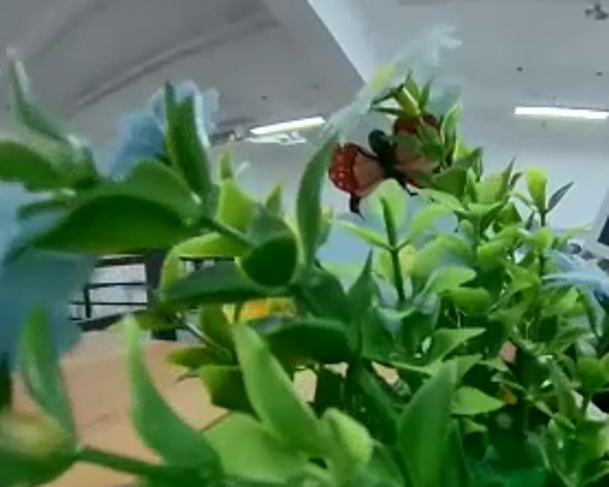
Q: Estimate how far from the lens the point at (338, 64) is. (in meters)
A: Around 2.1m.
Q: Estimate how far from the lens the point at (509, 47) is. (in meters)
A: Around 3.2m.
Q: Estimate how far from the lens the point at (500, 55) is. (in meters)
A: Around 3.3m.
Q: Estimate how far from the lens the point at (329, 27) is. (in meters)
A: Around 1.8m.
